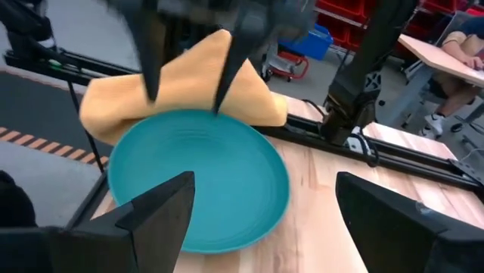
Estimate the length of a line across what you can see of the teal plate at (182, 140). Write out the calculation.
Physical span ≈ 24.3 cm
Edge pixels: (132, 128), (271, 228)
Apparent span = √((271 - 132)² + (228 - 128)²) = 171 px
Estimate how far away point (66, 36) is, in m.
1.981
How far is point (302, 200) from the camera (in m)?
0.392
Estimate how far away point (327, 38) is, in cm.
225.2
